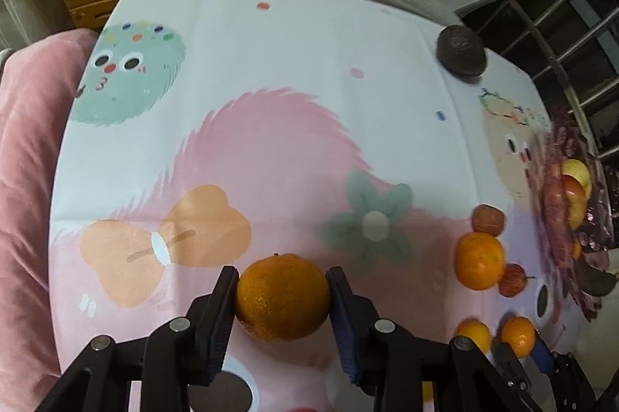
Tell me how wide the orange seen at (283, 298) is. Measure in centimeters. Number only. 3.4
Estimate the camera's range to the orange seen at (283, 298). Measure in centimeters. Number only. 9.0
